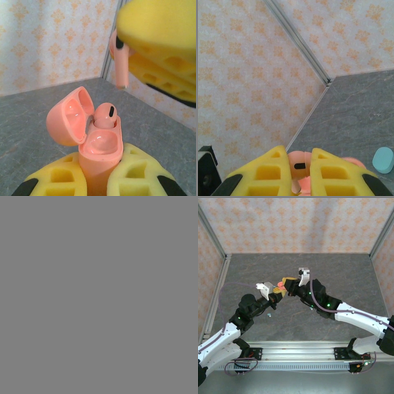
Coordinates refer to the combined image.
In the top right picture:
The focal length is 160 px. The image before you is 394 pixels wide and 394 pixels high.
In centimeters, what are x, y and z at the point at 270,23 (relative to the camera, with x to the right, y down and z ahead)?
(-11.1, -32.5, 69.8)

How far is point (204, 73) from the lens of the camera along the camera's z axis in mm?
555

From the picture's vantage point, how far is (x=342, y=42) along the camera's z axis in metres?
0.65

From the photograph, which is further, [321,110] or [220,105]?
[321,110]

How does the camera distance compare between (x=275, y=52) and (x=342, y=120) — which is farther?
(x=275, y=52)

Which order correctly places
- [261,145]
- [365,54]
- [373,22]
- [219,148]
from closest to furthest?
[373,22] < [219,148] < [365,54] < [261,145]

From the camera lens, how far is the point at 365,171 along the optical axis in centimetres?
6.5

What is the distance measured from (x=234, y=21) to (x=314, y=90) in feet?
1.58

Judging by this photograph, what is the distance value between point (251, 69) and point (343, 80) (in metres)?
0.42

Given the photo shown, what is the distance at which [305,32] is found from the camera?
28.66 inches

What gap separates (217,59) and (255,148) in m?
0.37

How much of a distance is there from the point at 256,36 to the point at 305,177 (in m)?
0.66

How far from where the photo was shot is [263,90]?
68.0 centimetres

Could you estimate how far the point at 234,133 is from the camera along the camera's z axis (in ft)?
2.01

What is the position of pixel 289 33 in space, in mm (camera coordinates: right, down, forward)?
(-31, -302, 743)

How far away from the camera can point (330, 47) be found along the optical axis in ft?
2.33

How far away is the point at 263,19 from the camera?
67.8 centimetres
